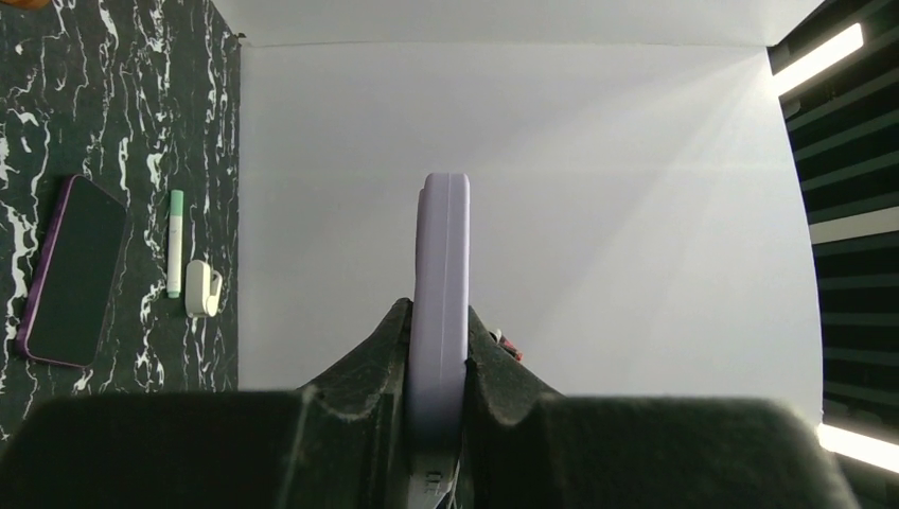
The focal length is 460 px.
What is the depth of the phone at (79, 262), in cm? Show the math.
Real span ≈ 14.4 cm
Edges: (51, 362), (100, 189)
Span in the image = √((100 - 51)² + (362 - 189)²) = 180 px
Distance = focal length · real span / span in the image = 460 · 14.4 / 180 = 36.8 cm
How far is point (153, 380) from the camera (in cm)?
47.1
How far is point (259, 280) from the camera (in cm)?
75.1
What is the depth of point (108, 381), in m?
0.401
